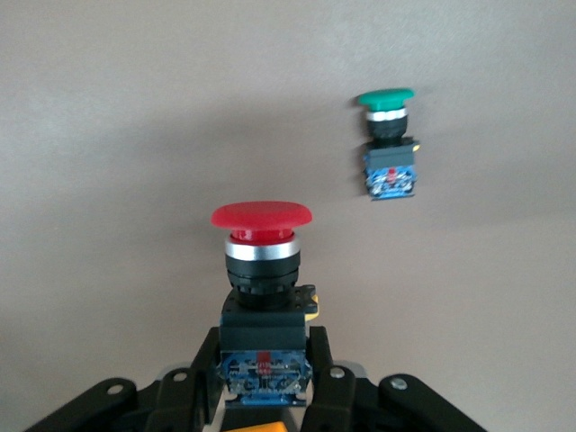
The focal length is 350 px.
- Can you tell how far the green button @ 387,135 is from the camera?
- roughly 251 millimetres
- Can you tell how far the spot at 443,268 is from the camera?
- roughly 310 millimetres
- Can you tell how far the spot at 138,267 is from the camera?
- roughly 332 millimetres
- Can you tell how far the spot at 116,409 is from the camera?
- roughly 101 millimetres
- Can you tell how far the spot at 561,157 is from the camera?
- roughly 269 millimetres
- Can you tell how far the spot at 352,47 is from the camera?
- roughly 253 millimetres
